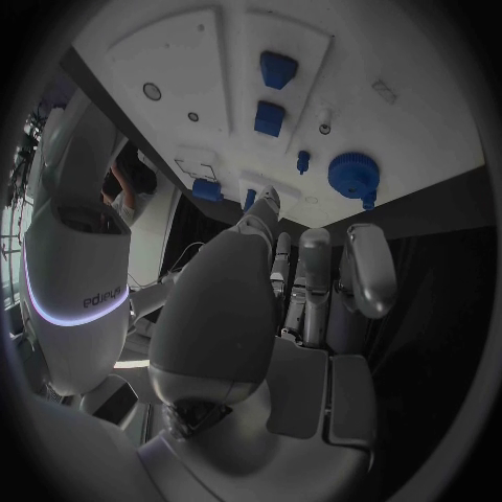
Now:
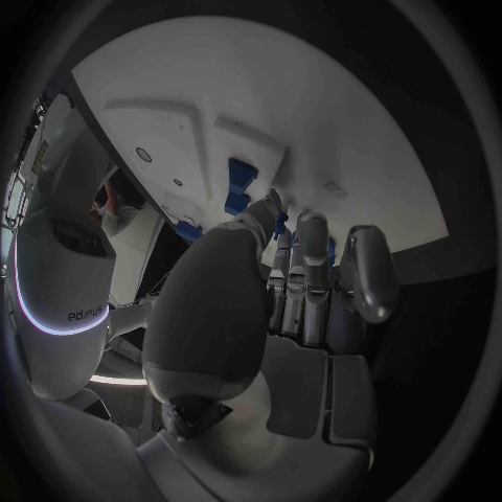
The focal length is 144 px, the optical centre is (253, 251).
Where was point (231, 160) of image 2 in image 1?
[265, 55]
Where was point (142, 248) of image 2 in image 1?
[160, 230]
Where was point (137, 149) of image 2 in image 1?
[144, 86]
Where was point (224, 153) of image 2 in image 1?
[255, 47]
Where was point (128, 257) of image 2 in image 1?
[146, 242]
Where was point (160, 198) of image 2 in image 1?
[173, 156]
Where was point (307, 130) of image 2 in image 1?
[352, 15]
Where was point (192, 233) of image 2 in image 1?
[211, 192]
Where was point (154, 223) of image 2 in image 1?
[169, 203]
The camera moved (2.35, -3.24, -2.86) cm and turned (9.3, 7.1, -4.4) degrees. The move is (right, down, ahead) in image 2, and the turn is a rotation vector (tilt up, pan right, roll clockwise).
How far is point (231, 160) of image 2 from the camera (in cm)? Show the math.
In image 1: (265, 55)
Lens distortion: too large to triangulate
Depth by eye ≈ 10.2 cm
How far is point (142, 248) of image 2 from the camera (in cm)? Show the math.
In image 1: (160, 230)
Lens distortion: too large to triangulate
Depth by eye ≈ 144.3 cm
